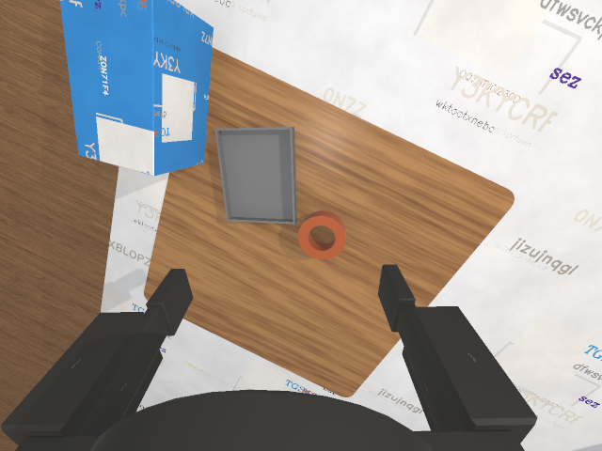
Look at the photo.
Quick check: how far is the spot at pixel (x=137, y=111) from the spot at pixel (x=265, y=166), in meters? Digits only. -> 0.130
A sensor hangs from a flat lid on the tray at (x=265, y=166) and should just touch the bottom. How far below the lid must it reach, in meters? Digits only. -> 0.010
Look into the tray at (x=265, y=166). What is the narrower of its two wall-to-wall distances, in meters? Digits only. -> 0.082
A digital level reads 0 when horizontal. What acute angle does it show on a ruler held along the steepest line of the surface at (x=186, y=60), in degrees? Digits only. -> 90
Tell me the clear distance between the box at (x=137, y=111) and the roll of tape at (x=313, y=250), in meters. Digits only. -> 0.140
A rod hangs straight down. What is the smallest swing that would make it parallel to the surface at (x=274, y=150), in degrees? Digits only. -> 90
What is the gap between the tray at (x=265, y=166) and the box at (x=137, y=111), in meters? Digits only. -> 0.016
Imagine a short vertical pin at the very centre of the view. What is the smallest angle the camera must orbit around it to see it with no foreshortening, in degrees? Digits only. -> 66
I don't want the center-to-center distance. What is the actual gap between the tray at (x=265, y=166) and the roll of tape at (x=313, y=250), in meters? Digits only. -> 0.007
